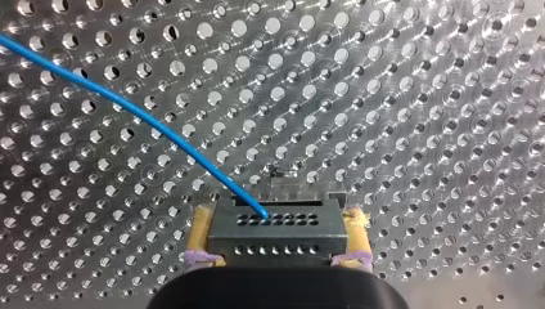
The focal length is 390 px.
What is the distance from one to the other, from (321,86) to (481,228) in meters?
0.16

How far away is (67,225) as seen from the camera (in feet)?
0.92

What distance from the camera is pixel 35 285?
1.001 feet

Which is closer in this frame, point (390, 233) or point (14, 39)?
point (14, 39)

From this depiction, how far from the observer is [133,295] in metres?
0.31

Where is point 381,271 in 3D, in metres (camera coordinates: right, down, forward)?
(0.084, 0.082, 0.303)

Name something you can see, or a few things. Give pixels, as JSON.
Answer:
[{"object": "connector", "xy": [274, 243]}]

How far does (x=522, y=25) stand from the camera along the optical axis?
0.23m

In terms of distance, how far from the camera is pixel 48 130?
25.1 centimetres

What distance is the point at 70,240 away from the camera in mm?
288

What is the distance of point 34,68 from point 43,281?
166 millimetres

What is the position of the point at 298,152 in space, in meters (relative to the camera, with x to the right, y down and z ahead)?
(0.017, -0.009, 0.261)

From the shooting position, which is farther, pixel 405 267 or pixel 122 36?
pixel 405 267

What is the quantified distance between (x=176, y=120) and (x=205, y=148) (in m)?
0.03

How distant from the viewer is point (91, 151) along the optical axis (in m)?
0.26

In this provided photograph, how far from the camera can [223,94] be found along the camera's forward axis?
0.799 feet

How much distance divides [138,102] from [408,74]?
0.17m

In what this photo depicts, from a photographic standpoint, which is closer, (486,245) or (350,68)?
(350,68)
